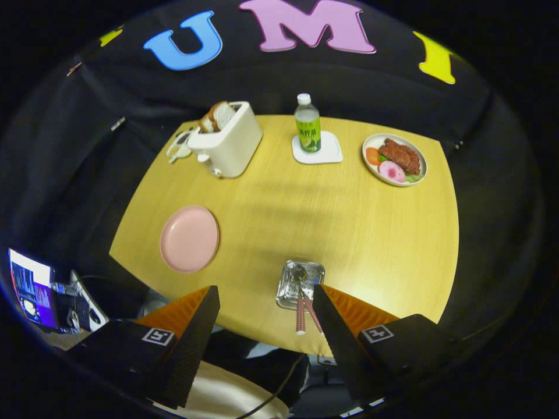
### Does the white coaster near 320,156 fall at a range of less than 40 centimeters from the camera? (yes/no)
No

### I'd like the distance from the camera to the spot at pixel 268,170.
Approximately 54 centimeters

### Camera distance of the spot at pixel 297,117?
Approximately 41 centimeters

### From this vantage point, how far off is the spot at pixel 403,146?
Approximately 44 centimeters

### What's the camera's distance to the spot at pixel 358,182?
Approximately 46 centimeters

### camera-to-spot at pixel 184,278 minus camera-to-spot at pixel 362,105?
Approximately -10 centimeters

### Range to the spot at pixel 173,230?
Approximately 51 centimeters

